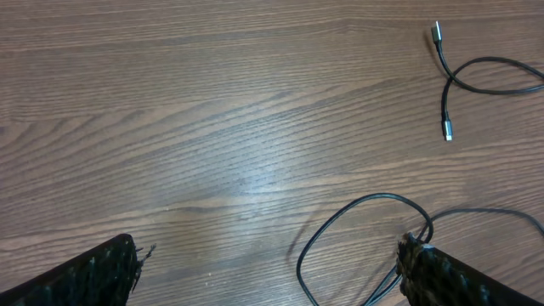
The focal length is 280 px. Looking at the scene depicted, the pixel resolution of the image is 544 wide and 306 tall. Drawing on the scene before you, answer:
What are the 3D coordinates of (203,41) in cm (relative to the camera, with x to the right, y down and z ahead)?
(-9.2, -14.8, 36.4)

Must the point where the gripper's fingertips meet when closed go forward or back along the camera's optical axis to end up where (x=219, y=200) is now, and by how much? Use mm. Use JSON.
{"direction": "forward", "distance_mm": 234}

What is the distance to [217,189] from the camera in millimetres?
331

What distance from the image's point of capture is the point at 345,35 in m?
0.403

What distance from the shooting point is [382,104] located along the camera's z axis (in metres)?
0.392

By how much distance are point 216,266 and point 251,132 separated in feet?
0.540

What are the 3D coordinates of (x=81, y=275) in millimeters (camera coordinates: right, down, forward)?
(-49, 31, 70)

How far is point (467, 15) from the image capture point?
17.74 inches

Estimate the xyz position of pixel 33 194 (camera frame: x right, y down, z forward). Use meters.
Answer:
(-0.260, 0.045, 0.297)

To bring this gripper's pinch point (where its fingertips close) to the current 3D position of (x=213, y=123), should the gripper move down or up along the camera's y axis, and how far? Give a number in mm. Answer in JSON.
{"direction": "up", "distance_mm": 71}

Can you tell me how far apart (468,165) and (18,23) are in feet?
2.026

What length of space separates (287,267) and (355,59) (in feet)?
0.980

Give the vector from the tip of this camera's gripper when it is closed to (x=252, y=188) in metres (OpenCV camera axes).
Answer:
(-0.024, 0.009, 0.243)

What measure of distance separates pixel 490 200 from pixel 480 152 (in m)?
0.070

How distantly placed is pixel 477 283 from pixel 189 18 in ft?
1.318

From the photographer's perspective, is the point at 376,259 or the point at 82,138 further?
the point at 376,259

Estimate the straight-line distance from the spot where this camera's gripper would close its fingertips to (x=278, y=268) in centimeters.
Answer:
25.3

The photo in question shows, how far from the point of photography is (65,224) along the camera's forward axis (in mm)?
297

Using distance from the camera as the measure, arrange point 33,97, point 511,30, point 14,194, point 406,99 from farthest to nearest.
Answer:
point 511,30
point 406,99
point 33,97
point 14,194

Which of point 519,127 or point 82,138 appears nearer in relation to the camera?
point 82,138

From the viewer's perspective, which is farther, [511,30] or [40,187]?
[511,30]

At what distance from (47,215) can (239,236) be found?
0.686 feet

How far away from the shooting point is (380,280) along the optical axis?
344 mm

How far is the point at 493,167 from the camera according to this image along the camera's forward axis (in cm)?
40.4

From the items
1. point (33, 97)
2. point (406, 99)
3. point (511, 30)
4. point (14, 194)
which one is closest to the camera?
point (14, 194)

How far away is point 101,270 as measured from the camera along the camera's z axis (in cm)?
7.7

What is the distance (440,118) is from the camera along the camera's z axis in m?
0.404
